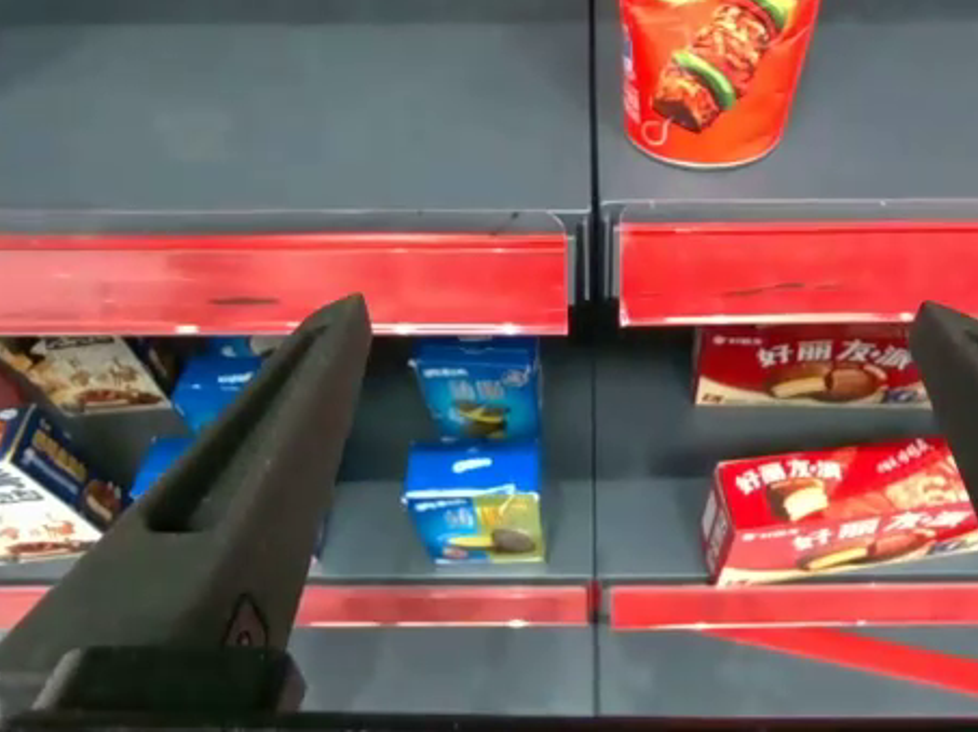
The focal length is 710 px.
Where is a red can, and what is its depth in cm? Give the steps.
Position in the image: (724, 52)
Edges: (627, 61), (804, 61)
Span in the image = 804 - 627 = 177 px
True span: about 7.1 cm
Distance from the camera = focal length * true span / span in the image = 710 * 7.1 / 177 = 28.5 cm
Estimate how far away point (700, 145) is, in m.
0.298
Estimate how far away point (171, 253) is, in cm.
27.6
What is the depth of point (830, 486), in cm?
52.3
